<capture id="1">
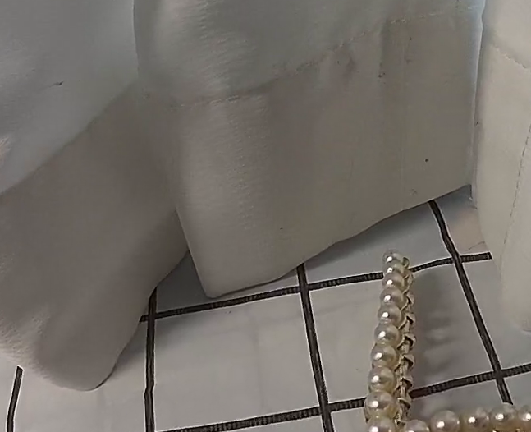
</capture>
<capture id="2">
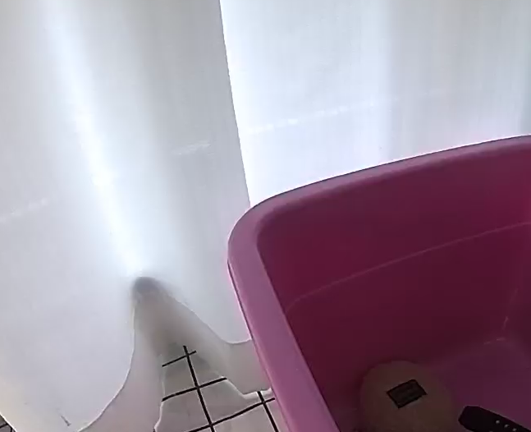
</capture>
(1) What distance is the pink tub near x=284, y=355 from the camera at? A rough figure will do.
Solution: Roughly 0.20 m
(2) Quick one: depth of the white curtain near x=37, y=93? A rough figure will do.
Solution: Roughly 0.26 m
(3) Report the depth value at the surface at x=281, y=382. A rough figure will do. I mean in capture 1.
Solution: Roughly 0.13 m
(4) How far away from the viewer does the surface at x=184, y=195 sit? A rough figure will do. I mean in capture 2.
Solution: Roughly 0.29 m
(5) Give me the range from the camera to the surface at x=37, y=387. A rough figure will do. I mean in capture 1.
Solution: Roughly 0.14 m
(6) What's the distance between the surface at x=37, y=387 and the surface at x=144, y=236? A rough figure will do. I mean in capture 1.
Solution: Roughly 0.06 m
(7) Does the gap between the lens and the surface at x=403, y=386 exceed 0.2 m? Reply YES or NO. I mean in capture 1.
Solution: NO
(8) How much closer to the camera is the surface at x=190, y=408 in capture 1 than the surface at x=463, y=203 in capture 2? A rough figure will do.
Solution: 0.19 m
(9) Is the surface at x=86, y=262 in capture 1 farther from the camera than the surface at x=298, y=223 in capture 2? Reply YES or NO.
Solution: NO
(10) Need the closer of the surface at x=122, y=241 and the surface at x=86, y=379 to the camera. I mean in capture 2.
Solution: The surface at x=86, y=379
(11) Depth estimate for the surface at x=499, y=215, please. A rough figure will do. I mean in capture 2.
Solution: Roughly 0.33 m
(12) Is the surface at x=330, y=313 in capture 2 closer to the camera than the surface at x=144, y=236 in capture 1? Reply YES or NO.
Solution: NO
